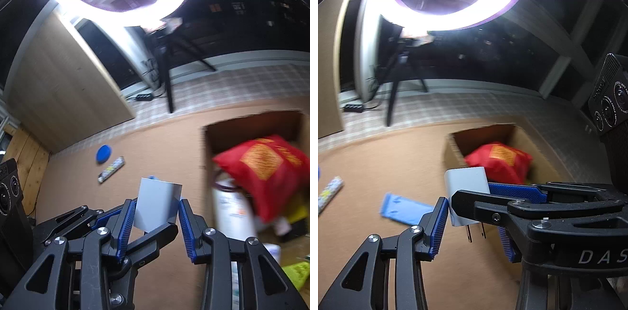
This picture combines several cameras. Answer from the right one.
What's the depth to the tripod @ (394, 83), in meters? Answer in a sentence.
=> Measured from the camera, the tripod @ (394, 83) is 0.250m away.
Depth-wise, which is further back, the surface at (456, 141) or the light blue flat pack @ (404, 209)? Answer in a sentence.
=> Of the pair the surface at (456, 141) and the light blue flat pack @ (404, 209), the one farther out is the surface at (456, 141).
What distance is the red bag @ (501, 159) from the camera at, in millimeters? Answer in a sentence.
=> The estimated depth of the red bag @ (501, 159) from the camera is 216mm.
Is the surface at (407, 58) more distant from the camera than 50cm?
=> No
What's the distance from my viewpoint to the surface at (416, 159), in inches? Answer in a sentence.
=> Relative to the camera, the surface at (416, 159) sits at a depth of 9.8in.
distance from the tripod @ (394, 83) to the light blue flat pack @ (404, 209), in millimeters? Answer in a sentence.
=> Taking depth into account, the tripod @ (394, 83) and the light blue flat pack @ (404, 209) are 247mm apart.
